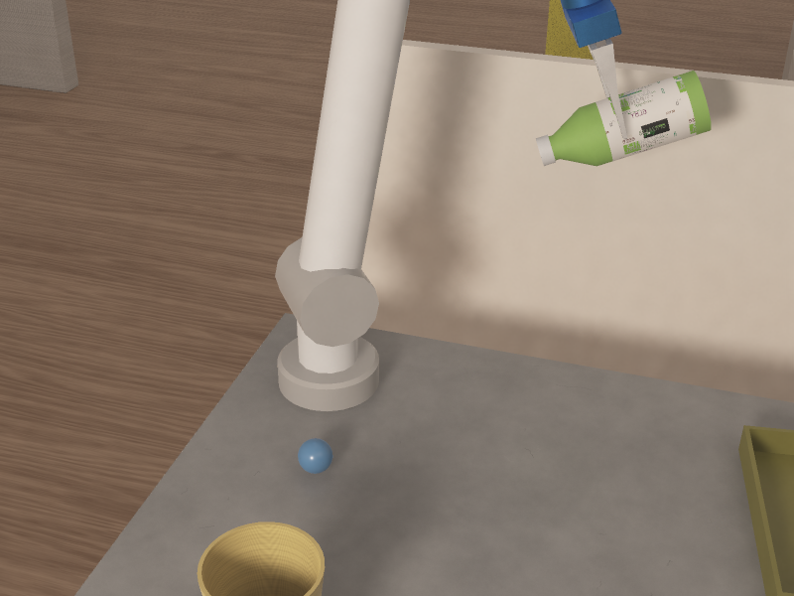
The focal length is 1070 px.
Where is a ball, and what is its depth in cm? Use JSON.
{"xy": [315, 456], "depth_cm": 98.2}
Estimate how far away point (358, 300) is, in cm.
103.0
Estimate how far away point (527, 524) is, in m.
0.95
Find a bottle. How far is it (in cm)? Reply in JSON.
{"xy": [642, 119], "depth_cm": 106.0}
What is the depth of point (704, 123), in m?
1.06
